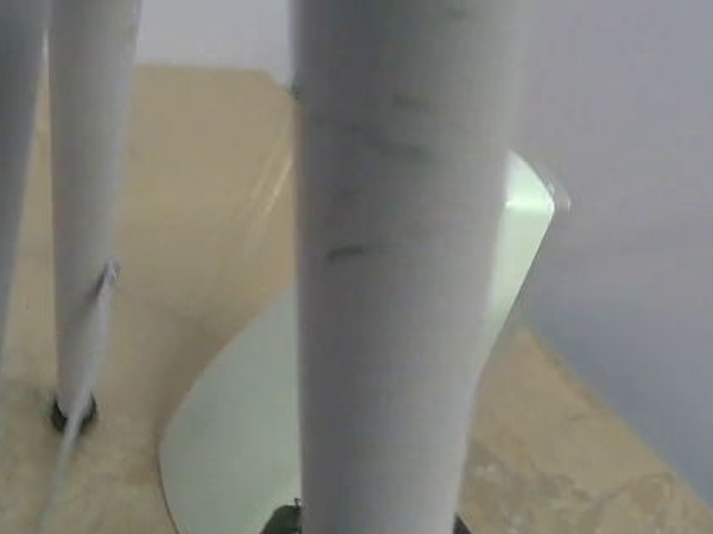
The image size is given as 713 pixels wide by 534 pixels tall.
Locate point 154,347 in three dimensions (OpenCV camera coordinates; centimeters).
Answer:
(-10.8, 4.4, 35.1)

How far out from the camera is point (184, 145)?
513 millimetres

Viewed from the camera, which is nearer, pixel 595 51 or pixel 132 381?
pixel 132 381

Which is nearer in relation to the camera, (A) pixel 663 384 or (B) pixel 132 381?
(B) pixel 132 381

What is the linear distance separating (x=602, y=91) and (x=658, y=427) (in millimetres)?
282

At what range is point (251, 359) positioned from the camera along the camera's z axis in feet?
0.86

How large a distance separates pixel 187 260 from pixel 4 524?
0.20 meters

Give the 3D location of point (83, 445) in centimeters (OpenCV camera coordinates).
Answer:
(-12.3, 8.0, 29.0)

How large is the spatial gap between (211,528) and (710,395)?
427mm

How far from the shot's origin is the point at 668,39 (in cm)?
50.9

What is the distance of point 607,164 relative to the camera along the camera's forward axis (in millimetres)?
550

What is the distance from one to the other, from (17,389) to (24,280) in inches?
2.88

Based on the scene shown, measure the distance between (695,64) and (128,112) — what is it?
1.407 ft

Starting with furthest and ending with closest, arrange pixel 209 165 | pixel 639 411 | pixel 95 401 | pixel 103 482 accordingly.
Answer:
pixel 639 411 → pixel 209 165 → pixel 95 401 → pixel 103 482

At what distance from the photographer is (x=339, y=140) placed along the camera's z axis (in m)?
0.05

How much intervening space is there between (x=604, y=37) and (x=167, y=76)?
365 millimetres

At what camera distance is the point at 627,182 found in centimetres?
54.0

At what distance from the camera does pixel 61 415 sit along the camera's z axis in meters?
0.29

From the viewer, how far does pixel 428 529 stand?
60mm

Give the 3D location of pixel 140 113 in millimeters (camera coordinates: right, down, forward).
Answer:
(-167, -118, 518)

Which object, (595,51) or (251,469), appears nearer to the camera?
(251,469)

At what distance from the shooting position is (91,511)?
26.9 cm

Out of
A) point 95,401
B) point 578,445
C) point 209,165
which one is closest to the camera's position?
point 95,401
